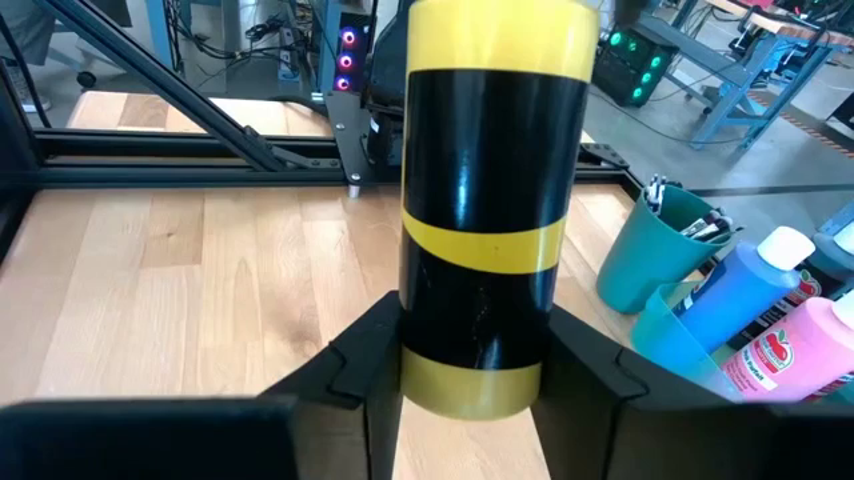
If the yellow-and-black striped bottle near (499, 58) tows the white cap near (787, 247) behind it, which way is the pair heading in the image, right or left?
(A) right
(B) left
B
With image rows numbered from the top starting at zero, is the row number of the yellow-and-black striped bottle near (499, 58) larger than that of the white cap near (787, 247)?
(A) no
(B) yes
A
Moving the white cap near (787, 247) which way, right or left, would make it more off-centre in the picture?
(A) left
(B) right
B
